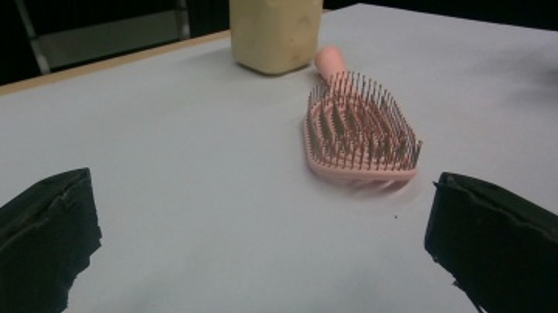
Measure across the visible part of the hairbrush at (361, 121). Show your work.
Physical size ~ 8.4 cm
Edges: (307, 109), (415, 133)
Apparent size = sqrt((415 - 307)**2 + (133 - 109)**2) = 111 px
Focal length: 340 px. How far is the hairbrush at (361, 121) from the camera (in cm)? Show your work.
Depth = focal length * physical size / apparent size = 340 * 8.4 / 111 = 25.7 cm
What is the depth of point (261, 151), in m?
0.264
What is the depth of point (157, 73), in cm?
40.7
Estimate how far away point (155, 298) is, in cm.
16.4
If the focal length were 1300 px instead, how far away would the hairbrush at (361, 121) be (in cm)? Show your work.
Depth = focal length * physical size / apparent size = 1300 * 8.4 / 111 = 98.4 cm
